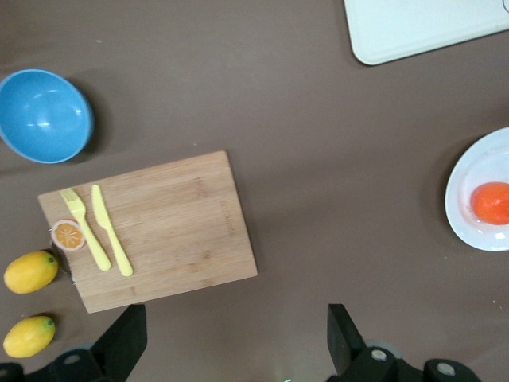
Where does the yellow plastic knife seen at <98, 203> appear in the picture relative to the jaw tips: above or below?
In the picture, the yellow plastic knife seen at <98, 203> is above the jaw tips.
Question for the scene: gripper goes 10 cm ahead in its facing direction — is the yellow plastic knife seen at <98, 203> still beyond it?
Yes
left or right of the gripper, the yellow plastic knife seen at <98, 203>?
Left, as far as I can tell.
